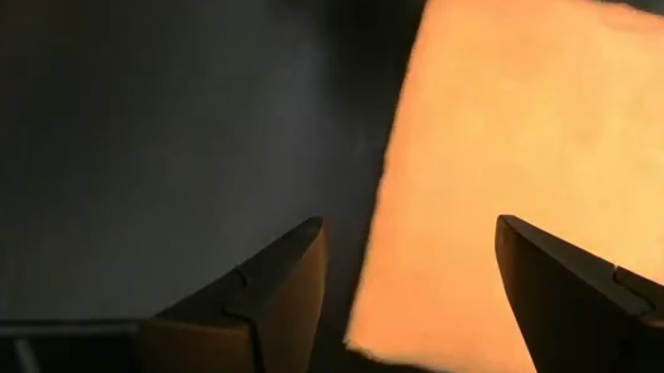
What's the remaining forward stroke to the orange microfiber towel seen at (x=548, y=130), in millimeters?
96 mm.
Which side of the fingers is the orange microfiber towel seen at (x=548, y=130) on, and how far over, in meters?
Right: 0.073 m.
